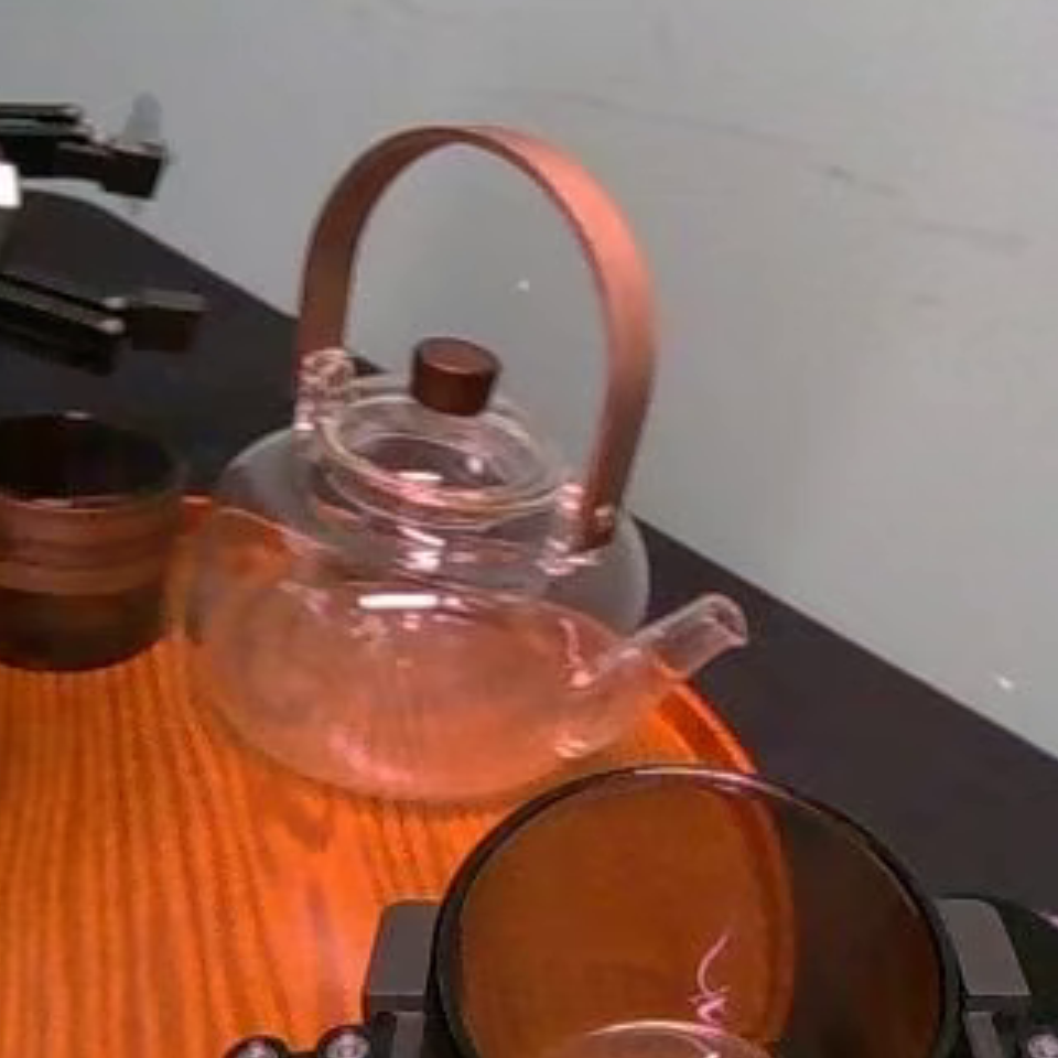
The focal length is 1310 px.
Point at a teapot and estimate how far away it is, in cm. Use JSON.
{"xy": [418, 600], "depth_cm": 36.5}
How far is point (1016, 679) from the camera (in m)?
0.523
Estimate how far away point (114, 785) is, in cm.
36.7
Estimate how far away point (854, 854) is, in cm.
18.5
